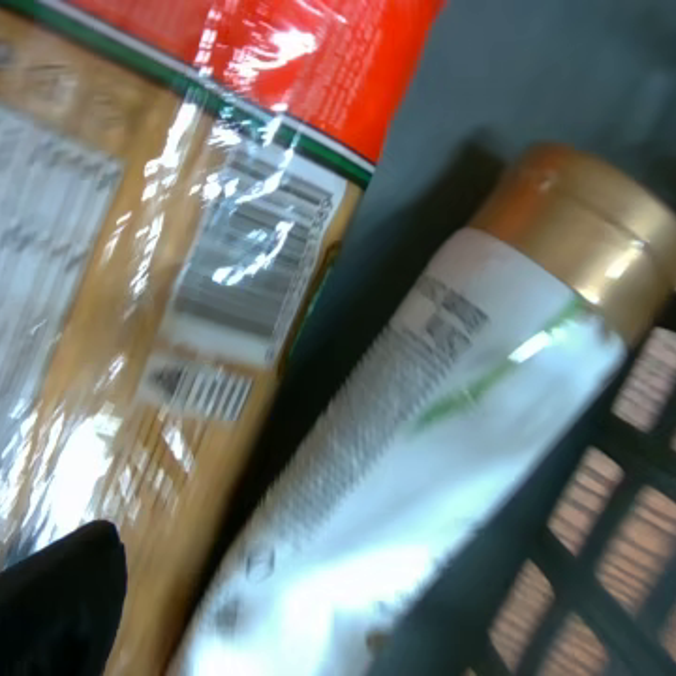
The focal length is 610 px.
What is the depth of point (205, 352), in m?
0.127
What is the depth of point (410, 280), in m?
0.164
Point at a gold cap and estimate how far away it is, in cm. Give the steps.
Pixel: (590, 230)
Endpoints: (510, 171), (671, 291)
Apparent size = √((671 - 510)² + (291 - 171)²) = 201 px
Actual size ≈ 4.6 cm
Distance = focal length · actual size / apparent size = 610 · 4.6 / 201 = 14.0 cm
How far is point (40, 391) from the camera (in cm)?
12.0
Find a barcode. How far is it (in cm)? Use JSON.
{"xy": [198, 389], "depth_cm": 12.9}
